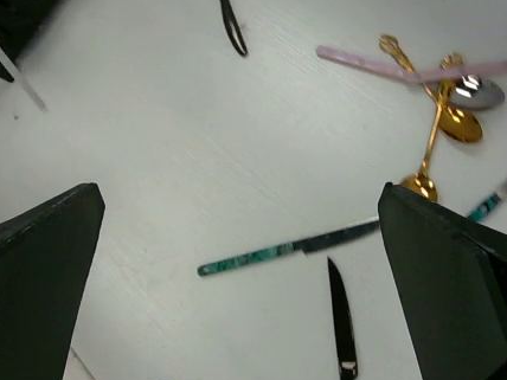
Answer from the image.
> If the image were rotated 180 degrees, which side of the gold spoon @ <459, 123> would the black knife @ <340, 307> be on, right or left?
Right
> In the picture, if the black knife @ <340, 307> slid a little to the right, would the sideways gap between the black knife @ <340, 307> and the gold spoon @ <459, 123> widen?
No
